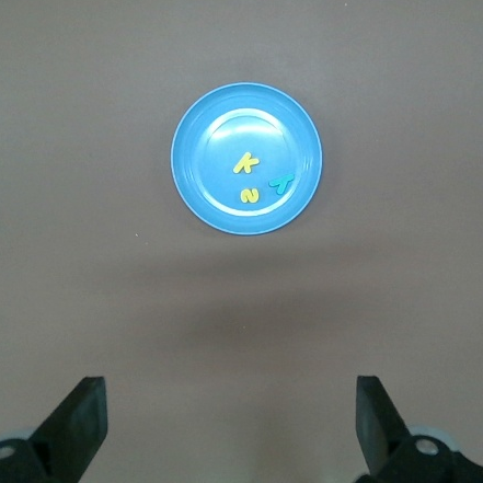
The distance from the fingertips to the blue plate at x=245, y=149 is 43.6 cm.
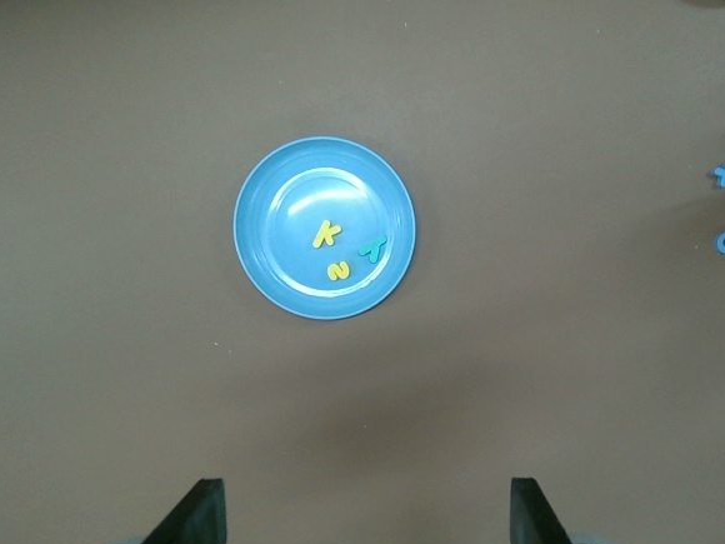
The distance from the fingertips to the blue plate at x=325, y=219 is 41.6 cm.
